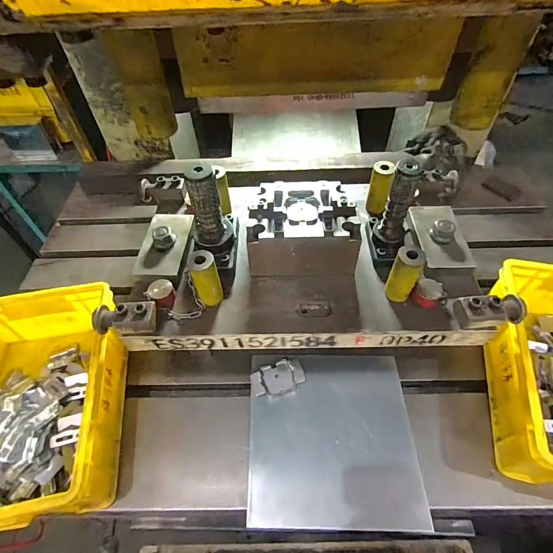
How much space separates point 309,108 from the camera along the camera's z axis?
1300 millimetres

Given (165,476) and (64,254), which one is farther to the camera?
(64,254)

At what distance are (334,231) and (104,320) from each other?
379 mm

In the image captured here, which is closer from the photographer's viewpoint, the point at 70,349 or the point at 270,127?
the point at 70,349

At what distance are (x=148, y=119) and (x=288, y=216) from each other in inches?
11.45

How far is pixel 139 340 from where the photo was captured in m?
0.564

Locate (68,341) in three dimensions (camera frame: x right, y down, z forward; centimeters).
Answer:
(-41.8, 13.0, 70.5)

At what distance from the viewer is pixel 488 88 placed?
30.5 cm

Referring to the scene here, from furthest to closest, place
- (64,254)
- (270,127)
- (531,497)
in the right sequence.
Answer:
(270,127) → (64,254) → (531,497)

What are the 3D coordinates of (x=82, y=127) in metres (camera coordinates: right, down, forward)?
(-0.617, -0.475, 1.115)

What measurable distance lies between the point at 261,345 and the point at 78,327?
384 mm

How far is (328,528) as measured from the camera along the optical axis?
50.6 cm

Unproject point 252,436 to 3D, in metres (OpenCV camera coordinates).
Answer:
(-0.039, 0.266, 0.582)

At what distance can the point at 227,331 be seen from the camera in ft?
1.835

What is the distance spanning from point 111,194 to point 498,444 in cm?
100.6

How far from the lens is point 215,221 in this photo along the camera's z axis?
593 mm

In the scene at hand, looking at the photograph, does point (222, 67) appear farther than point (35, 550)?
No

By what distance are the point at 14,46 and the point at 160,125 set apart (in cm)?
11.8

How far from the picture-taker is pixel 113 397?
1.937 ft

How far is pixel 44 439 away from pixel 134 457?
0.440ft

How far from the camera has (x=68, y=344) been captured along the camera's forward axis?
0.701m

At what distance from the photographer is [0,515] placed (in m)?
0.425

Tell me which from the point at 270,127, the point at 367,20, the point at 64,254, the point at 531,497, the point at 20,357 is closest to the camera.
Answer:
the point at 367,20
